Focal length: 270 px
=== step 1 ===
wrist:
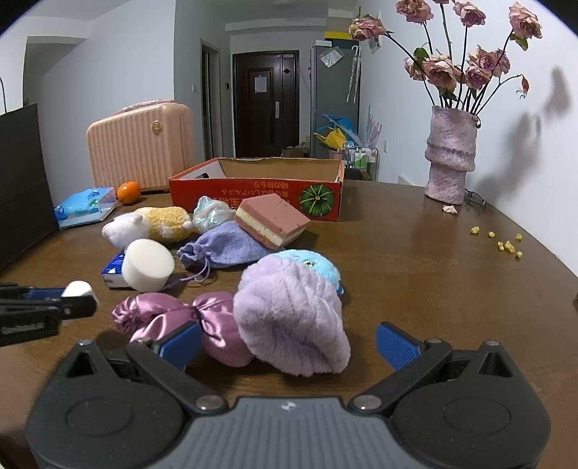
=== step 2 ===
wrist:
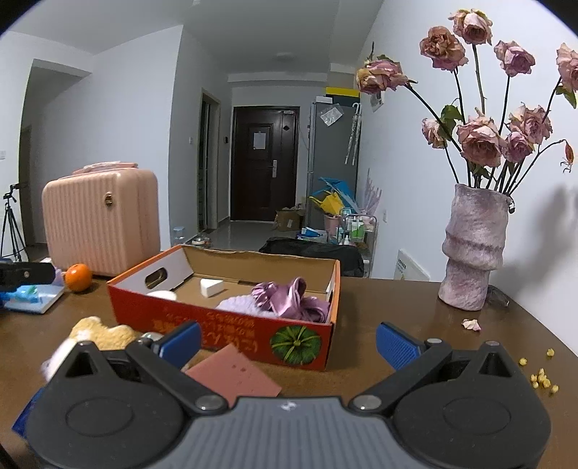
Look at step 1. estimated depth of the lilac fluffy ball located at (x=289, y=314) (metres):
0.151
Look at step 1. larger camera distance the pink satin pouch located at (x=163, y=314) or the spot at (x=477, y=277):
spot at (x=477, y=277)
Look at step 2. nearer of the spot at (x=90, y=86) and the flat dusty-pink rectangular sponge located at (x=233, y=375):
flat dusty-pink rectangular sponge located at (x=233, y=375)
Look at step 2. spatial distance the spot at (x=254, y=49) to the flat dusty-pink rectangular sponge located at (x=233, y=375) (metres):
4.023
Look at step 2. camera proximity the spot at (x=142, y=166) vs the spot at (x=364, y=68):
spot at (x=364, y=68)
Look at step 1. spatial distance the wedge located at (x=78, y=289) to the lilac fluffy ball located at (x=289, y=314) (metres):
0.187
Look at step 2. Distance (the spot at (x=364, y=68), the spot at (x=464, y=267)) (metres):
0.393
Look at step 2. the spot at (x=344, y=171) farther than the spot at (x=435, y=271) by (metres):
1.842
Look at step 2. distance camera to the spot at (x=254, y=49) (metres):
2.844
